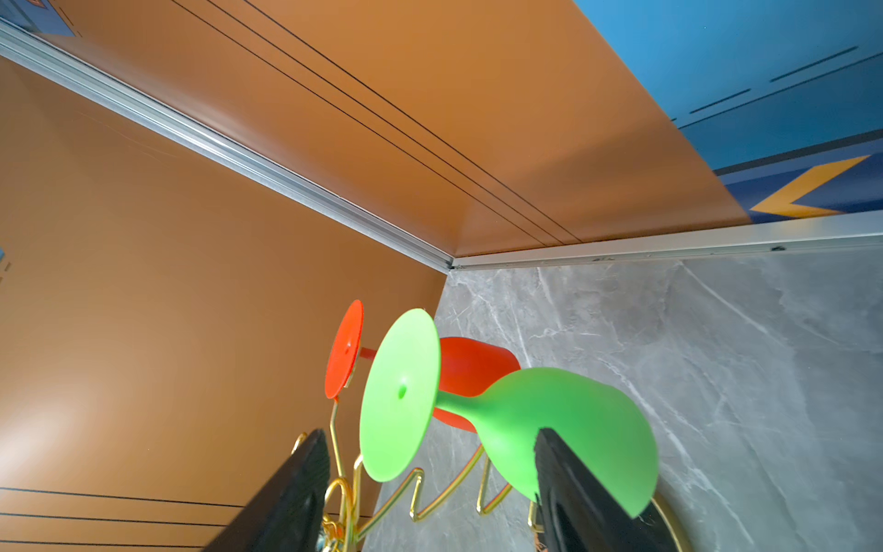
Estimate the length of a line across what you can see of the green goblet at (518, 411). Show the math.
Real size ≈ 17.8 cm
Edge pixels: (365, 390), (651, 431)
Apparent size = √((651 - 365)² + (431 - 390)²) = 289 px
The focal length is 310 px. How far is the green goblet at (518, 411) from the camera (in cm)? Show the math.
Distance from the camera = focal length · real size / apparent size = 310 · 17.8 / 289 = 19.1 cm
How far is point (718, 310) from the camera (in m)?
0.307
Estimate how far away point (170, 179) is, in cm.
60.0
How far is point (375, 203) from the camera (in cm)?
67.8
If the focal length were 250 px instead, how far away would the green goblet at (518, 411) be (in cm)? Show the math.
Distance from the camera = focal length · real size / apparent size = 250 · 17.8 / 289 = 15.4 cm
